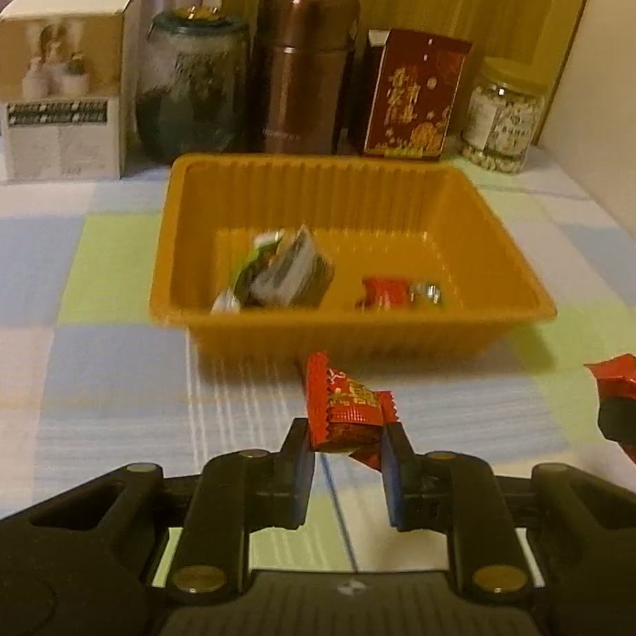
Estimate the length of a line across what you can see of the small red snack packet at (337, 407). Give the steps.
Physical size ≈ 2.6 cm
Opposite edges: (306, 398), (389, 422)
Apparent size = sqrt((389 - 306)^2 + (422 - 398)^2) = 86 px
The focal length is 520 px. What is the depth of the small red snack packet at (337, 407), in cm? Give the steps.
Distance = focal length * physical size / apparent size = 520 * 2.6 / 86 = 15.7 cm
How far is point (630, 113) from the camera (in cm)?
58.1
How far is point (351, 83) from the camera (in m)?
0.59
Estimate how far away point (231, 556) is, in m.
0.07
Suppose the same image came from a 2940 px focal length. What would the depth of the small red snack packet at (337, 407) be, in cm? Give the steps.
Distance = focal length * physical size / apparent size = 2940 * 2.6 / 86 = 88.9 cm
